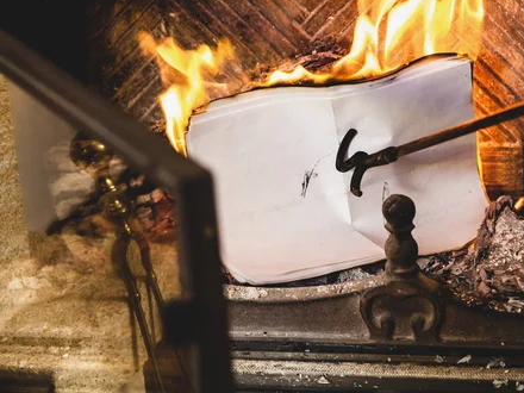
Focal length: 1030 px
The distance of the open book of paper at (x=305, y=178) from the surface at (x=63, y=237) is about 0.36 metres.
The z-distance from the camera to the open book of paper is 1.42 metres.
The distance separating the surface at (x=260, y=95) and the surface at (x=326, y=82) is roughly 0.10 metres.
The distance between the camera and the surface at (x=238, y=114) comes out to 1.41 metres.
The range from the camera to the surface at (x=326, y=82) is 1.39 metres.
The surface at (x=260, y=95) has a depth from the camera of 1.41 metres.
